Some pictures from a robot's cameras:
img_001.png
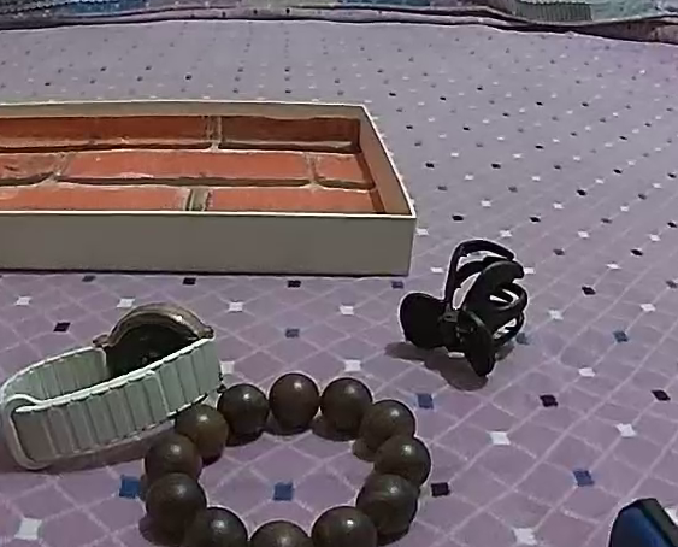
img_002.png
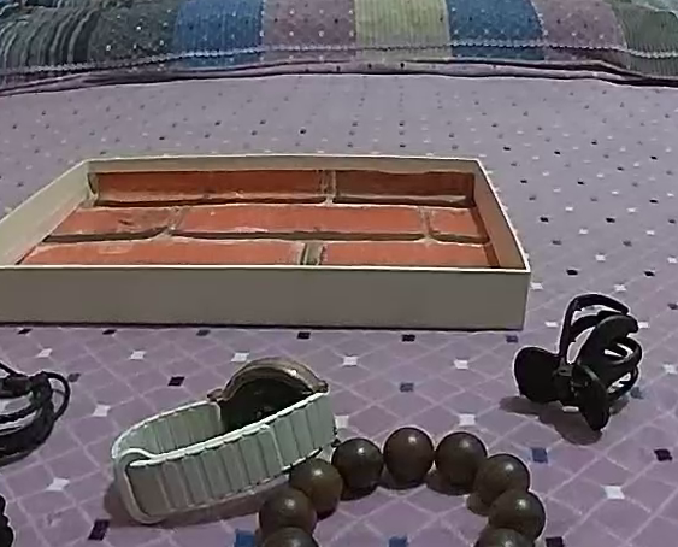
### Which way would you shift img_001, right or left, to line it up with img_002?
right

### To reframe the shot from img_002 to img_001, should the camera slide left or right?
right

